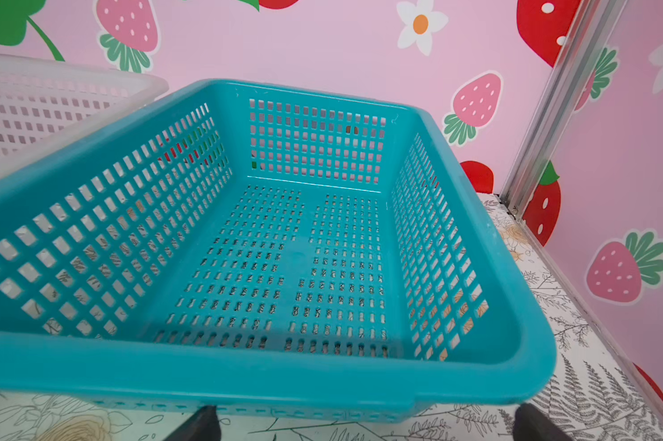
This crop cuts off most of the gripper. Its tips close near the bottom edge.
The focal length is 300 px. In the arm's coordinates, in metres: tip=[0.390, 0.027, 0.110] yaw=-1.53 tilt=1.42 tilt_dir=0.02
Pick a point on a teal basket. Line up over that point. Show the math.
Teal basket: pixel (254, 255)
Going straight down, the gripper lands at: (368, 425)
Offset right in the image ≈ -0.100 m
Offset up in the image ≈ 0.184 m
Image right, in the arm's axes = (cos(yaw), sin(yaw)) = (cos(-1.53), sin(-1.53)) = (0.041, -0.999)
Image up, in the arm's axes = (-sin(yaw), cos(yaw)) = (0.999, 0.041)
Move = offset right · image right + offset up · image up = -0.100 · (0.041, -0.999) + 0.184 · (0.999, 0.041) = (0.180, 0.107) m
Goal = tip + move = (0.390, 0.027) + (0.180, 0.107) = (0.570, 0.134) m
Distance to move = √(0.180² + 0.107²) = 0.209 m
Lined up to begin with (within 0.02 m)? 0.209 ≥ 0.02, so no
